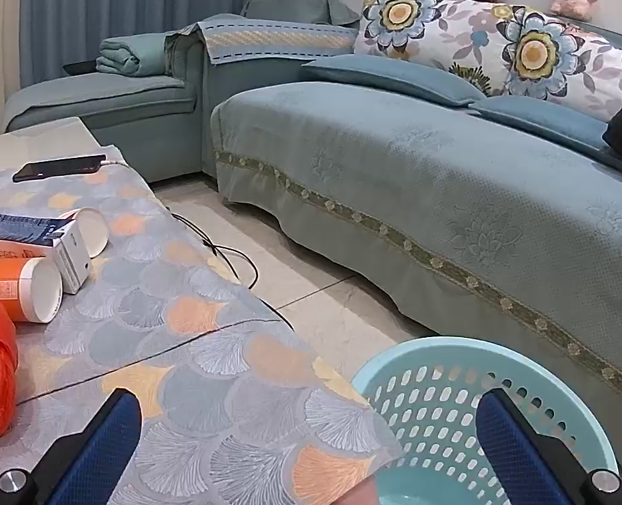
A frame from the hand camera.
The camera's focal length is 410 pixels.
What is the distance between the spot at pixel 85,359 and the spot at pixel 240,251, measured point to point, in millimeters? About 929 mm.
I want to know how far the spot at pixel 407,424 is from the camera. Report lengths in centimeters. It's roughly 42.9 cm from the lens.
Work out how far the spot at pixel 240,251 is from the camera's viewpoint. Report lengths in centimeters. Roughly 118.0 cm.
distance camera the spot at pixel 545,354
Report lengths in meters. Maybe 0.672 m.
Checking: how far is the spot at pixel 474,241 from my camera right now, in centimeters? It's about 73.9 cm away.
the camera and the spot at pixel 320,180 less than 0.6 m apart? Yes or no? No.
